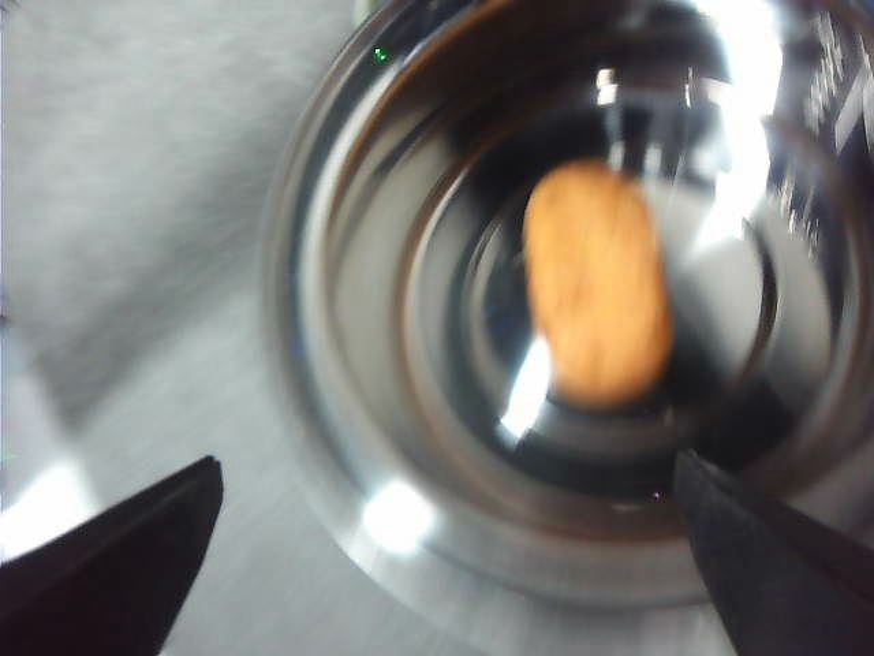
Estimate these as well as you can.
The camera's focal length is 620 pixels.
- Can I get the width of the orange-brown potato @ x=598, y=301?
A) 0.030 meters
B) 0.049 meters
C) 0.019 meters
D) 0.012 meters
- B
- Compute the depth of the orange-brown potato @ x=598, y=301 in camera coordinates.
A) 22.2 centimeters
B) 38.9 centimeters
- A
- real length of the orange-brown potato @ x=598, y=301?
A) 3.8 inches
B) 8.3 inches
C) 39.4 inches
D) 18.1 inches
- A
